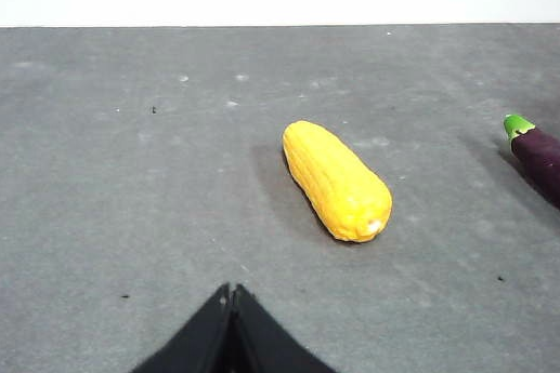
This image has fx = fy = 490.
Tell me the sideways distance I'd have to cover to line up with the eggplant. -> 0.23 meters to the right
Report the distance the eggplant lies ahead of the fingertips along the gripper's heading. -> 0.23 meters
